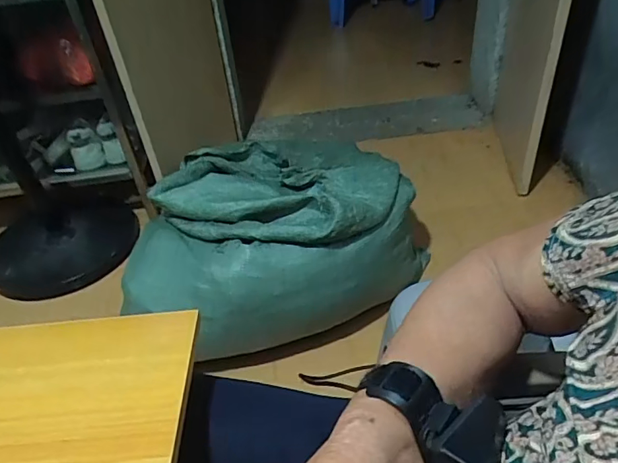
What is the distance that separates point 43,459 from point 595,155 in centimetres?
137.7

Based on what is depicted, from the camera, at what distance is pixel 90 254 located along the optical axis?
141.9 cm

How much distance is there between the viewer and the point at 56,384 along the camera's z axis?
0.453 metres

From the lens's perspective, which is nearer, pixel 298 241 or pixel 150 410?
pixel 150 410

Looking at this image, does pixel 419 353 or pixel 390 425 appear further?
pixel 419 353

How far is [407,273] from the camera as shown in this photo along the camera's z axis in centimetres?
117.3

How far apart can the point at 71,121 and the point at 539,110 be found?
1.273 meters

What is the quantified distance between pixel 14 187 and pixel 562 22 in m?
1.468

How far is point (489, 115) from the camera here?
188.4 cm

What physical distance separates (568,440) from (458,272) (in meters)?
0.154

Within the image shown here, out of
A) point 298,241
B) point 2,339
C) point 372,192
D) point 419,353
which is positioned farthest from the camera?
point 372,192

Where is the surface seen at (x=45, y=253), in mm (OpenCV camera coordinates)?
(-736, 62, 1352)

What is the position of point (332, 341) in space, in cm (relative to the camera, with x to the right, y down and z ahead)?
(5.3, 25.0, 109.9)

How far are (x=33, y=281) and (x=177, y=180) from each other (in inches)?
23.15

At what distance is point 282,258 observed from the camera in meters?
0.938

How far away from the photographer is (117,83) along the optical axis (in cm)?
111.0

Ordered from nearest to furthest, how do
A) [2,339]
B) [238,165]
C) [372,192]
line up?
[2,339], [372,192], [238,165]

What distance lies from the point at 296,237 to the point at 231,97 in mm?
848

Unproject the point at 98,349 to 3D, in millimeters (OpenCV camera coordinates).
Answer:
(-208, 117, 479)

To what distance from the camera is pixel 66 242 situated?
1.382 m

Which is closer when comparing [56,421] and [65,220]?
[56,421]

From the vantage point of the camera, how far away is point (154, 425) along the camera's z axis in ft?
1.354

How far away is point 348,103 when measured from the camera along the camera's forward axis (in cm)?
210.5
